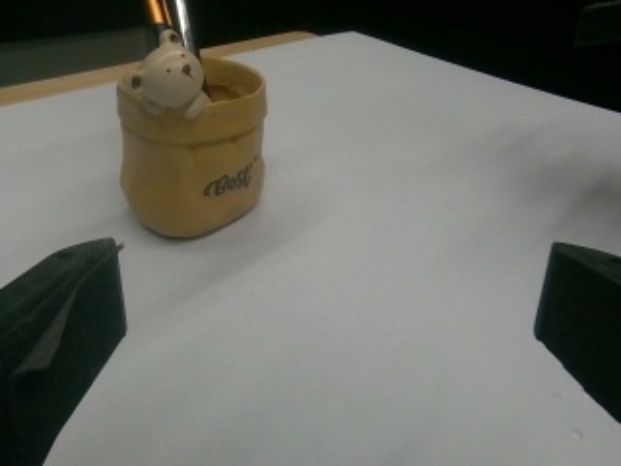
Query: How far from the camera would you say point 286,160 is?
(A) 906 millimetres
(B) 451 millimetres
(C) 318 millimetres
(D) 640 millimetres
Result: (C) 318 millimetres
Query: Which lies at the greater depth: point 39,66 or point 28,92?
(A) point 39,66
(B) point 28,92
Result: (A) point 39,66
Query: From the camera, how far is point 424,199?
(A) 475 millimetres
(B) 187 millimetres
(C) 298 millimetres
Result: (C) 298 millimetres
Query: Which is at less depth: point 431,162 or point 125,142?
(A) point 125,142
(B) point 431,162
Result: (A) point 125,142
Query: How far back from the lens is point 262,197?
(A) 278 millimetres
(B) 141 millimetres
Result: (A) 278 millimetres
